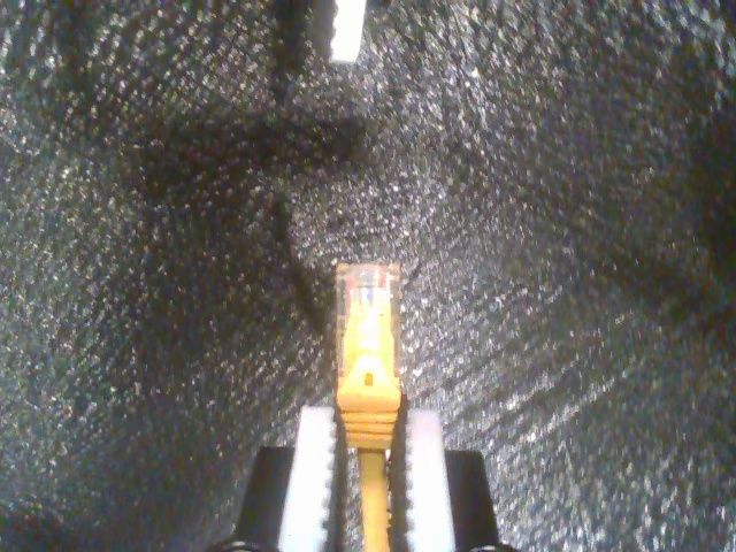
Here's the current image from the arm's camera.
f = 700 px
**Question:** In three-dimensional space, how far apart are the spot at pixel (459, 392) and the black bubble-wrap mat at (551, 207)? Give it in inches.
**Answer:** 4.4 in

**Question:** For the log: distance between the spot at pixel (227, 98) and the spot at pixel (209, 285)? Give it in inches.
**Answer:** 3.9 in

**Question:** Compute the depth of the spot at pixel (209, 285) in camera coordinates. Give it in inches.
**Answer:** 14.5 in

